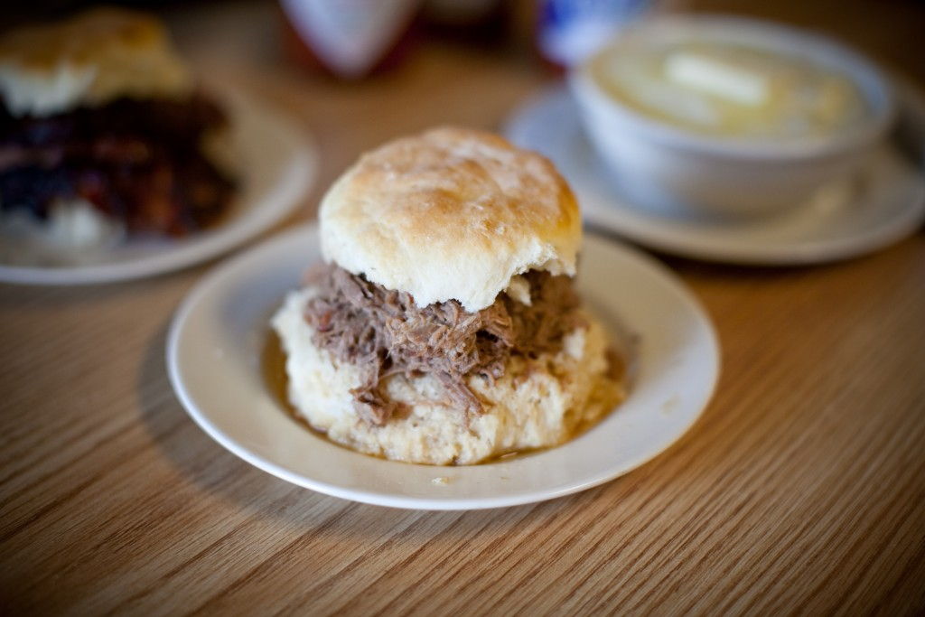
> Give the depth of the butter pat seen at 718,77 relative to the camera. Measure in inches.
17.8 inches
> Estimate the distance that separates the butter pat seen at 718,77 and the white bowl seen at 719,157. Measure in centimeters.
4.5 centimeters
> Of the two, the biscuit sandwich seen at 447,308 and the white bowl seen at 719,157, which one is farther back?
the white bowl
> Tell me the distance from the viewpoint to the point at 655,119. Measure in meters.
0.440 meters
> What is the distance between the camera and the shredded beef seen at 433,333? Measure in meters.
0.331 meters
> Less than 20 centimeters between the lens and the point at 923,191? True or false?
false
